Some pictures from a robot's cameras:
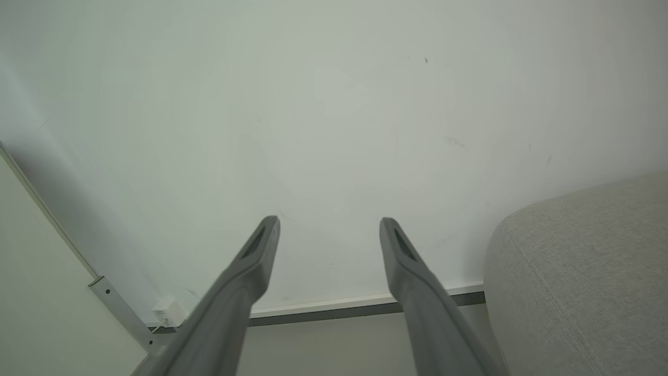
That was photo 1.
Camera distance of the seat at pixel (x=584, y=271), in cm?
26.4
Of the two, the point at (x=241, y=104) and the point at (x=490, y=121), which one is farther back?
point at (x=241, y=104)
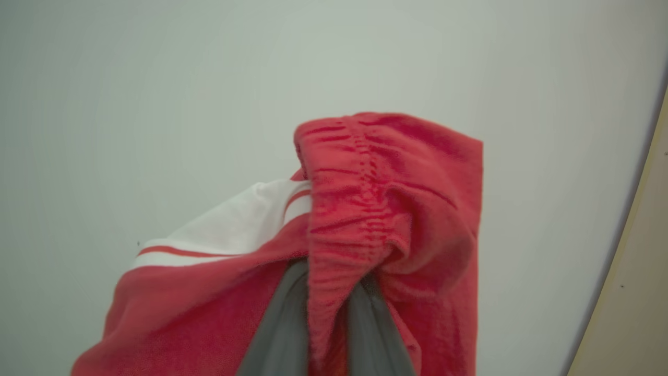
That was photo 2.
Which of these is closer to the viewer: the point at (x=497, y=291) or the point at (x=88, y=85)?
point at (x=88, y=85)
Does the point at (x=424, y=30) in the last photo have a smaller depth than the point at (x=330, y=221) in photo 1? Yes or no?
Yes
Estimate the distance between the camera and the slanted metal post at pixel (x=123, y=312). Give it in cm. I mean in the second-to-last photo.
78.6
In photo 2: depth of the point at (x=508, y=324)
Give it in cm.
58.5
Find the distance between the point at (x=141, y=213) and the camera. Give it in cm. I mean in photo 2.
41.3
